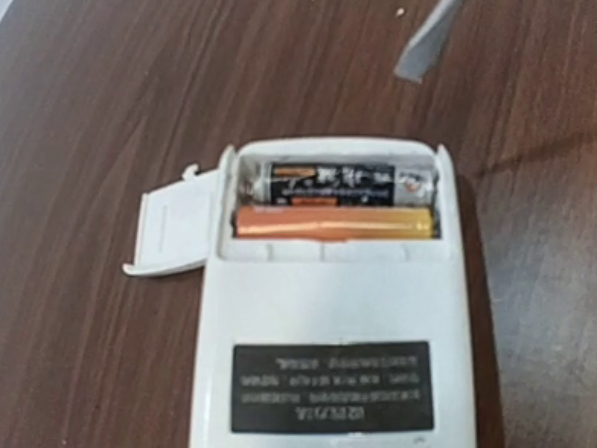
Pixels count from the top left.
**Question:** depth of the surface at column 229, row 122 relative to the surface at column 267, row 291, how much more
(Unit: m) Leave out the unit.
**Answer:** 0.083

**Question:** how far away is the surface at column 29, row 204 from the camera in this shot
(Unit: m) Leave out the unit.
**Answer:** 0.263

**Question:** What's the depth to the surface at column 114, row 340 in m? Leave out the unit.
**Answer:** 0.180

